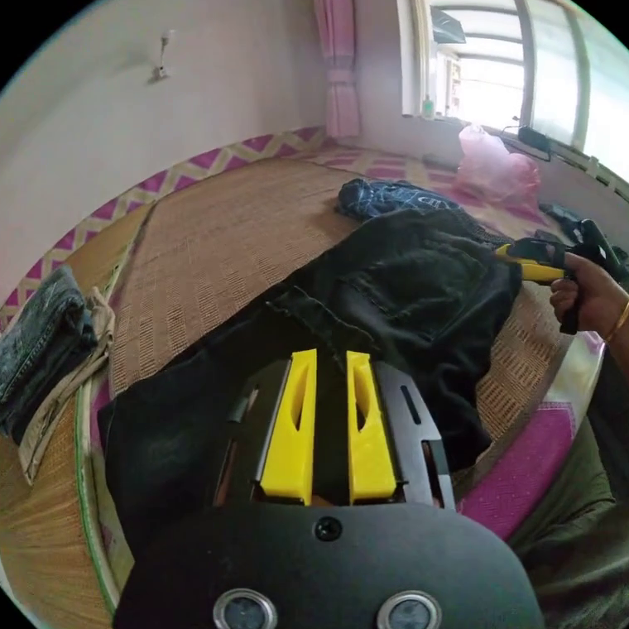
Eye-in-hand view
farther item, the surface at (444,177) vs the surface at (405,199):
the surface at (444,177)
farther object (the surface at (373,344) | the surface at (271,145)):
the surface at (271,145)
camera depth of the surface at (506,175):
61 cm
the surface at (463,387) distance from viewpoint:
23 cm
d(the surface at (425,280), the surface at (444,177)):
96 cm
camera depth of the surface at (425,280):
36 cm
